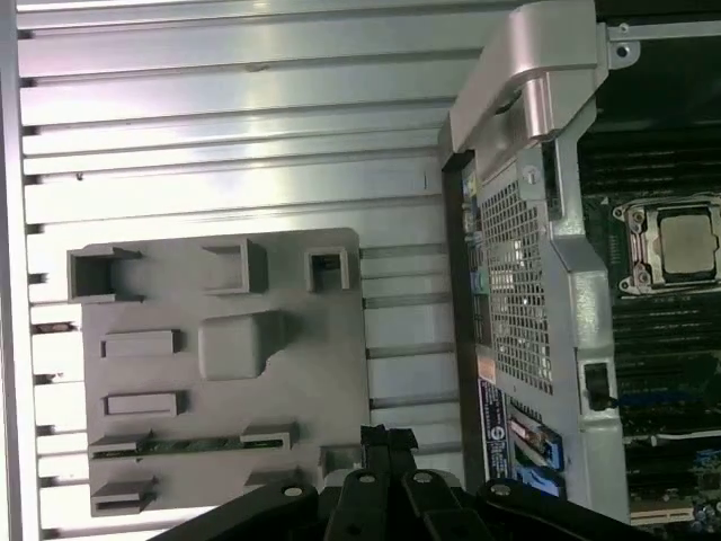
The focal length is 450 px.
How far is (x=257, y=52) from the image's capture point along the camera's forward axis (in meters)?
0.360

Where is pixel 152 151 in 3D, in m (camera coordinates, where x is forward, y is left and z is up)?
(0.356, 0.165, 0.101)

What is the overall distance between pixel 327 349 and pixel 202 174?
17.2 cm

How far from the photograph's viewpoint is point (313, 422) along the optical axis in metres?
0.344

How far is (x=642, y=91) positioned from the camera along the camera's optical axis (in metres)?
0.266

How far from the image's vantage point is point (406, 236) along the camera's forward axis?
0.357m

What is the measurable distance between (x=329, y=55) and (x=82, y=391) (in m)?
0.332

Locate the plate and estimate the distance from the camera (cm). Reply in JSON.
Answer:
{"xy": [326, 339], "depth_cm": 34.7}

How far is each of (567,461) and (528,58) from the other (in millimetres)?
181

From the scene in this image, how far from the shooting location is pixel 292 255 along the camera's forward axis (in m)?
0.349

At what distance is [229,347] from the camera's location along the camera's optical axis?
20.7cm

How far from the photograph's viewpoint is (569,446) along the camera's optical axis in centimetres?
19.8

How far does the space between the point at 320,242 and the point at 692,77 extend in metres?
0.255

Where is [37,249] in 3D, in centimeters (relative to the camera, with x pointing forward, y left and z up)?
(35.1, 25.5, 2.2)

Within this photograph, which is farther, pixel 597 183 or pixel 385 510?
pixel 597 183

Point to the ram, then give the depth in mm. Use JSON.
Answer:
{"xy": [190, 445], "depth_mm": 331}

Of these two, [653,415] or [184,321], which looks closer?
[653,415]

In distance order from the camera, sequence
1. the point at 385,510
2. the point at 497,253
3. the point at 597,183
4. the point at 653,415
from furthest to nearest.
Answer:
the point at 597,183, the point at 653,415, the point at 497,253, the point at 385,510

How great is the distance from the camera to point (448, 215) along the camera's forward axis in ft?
1.118
